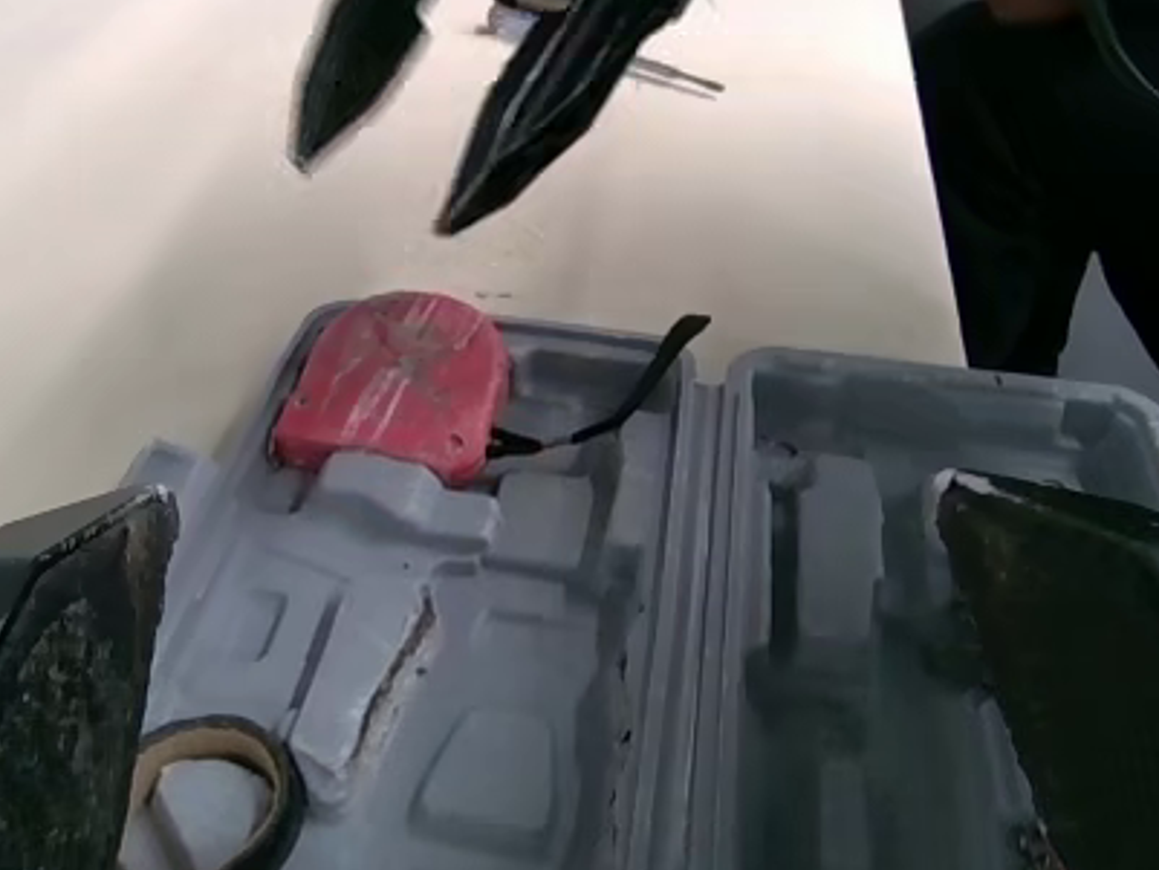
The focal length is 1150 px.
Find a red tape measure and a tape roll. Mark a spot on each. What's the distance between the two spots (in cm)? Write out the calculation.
Red tape measure: at (385, 374), depth ≈ 32.4 cm
Tape roll: at (206, 810), depth ≈ 23.0 cm
Offset across the image ≈ 9.5 cm
Depth offset = 32.4 - 23.0 = 9.4 cm
Total distance = sqrt(offset across the image^2 + depth offset^2) = sqrt(9.5^2 + 9.4^2) = 13.4 cm
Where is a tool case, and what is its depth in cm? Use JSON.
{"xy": [481, 781], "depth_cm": 23.7}
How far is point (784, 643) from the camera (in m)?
0.26
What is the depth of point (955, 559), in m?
0.10
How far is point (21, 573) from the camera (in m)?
0.07
